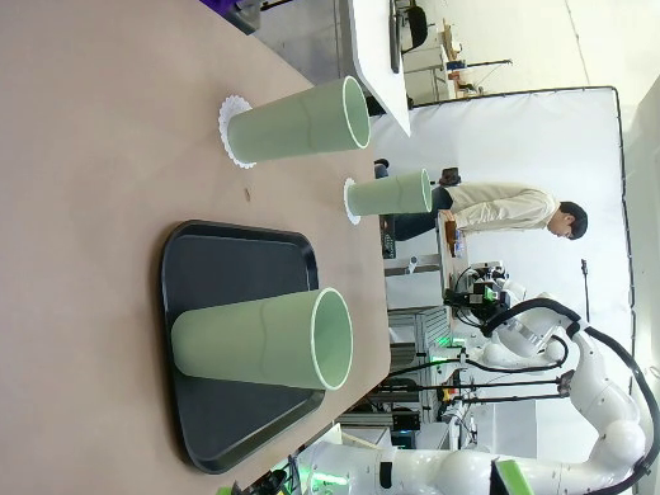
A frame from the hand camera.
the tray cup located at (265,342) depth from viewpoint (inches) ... 14
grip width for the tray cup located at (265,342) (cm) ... 7
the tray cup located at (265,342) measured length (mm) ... 172
